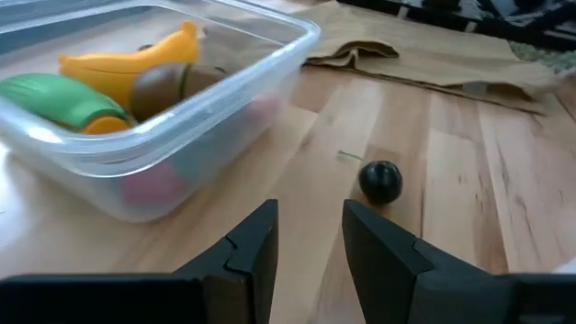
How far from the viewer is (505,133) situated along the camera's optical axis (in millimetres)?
254

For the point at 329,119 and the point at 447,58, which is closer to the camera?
the point at 329,119

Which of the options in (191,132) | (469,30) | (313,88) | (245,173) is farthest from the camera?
(469,30)

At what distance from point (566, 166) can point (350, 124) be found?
0.17 metres

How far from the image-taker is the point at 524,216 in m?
0.18

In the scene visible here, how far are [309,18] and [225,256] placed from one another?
1.357 feet

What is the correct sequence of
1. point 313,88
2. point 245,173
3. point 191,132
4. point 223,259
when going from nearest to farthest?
point 223,259, point 191,132, point 245,173, point 313,88

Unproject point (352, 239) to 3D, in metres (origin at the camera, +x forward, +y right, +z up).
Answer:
(0.093, 0.020, -0.024)

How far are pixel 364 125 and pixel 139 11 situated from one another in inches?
8.36

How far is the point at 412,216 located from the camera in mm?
171

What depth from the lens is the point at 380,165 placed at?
0.17 metres

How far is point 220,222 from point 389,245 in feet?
0.34

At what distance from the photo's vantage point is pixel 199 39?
26.0cm

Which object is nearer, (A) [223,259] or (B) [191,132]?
(A) [223,259]

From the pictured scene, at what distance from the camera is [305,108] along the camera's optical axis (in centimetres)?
24.5

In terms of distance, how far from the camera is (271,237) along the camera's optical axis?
8.2cm

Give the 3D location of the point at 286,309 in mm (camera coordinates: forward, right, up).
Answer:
(124, -1, -62)

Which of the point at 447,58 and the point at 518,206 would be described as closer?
the point at 518,206

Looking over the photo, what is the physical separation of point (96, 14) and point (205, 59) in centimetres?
8.7

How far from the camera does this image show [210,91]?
0.390 ft

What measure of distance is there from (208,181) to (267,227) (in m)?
0.10

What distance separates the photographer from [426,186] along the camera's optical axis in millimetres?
191

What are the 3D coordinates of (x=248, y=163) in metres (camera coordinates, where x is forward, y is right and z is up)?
(0.188, -0.025, -0.001)
